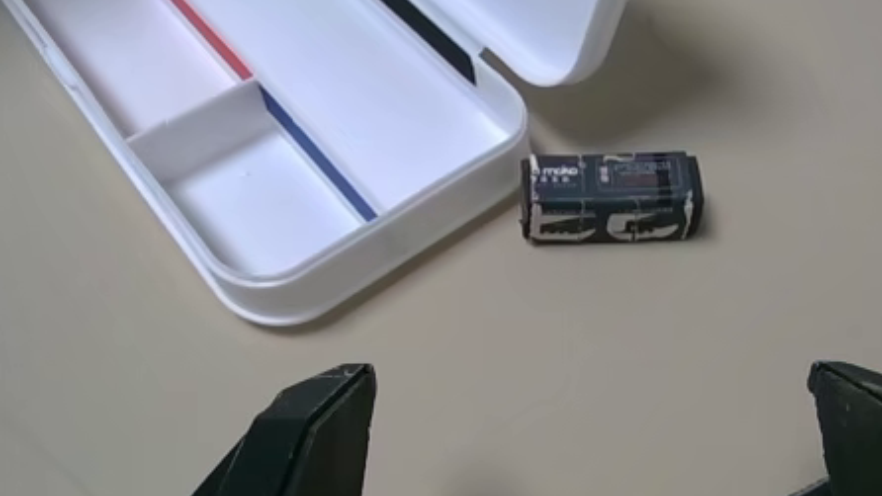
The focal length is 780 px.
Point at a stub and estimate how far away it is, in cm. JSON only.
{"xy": [596, 198], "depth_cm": 18.0}
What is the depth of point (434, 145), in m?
0.198
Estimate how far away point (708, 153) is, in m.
0.204
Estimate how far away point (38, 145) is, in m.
0.207
